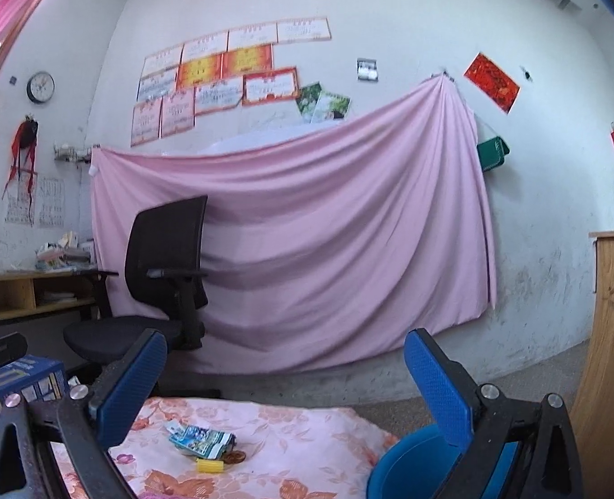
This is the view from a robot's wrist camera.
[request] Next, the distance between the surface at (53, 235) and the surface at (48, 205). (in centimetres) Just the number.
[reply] 16.5
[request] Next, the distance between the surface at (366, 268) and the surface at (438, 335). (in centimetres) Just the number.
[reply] 46.3
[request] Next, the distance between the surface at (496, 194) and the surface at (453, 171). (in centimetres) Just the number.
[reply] 29.4
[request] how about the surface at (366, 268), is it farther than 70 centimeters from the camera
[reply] Yes
